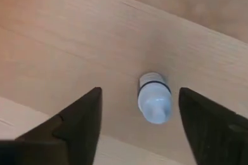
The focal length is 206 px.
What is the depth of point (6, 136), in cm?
15.3
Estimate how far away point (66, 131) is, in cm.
6.1
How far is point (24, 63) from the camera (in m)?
0.142
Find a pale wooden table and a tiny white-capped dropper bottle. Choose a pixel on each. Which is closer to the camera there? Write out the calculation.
Pale wooden table: pixel (114, 31), depth ~ 13.4 cm
Tiny white-capped dropper bottle: pixel (153, 99), depth ~ 10.1 cm
Comparison: 10.1 < 13.4
Closer: tiny white-capped dropper bottle
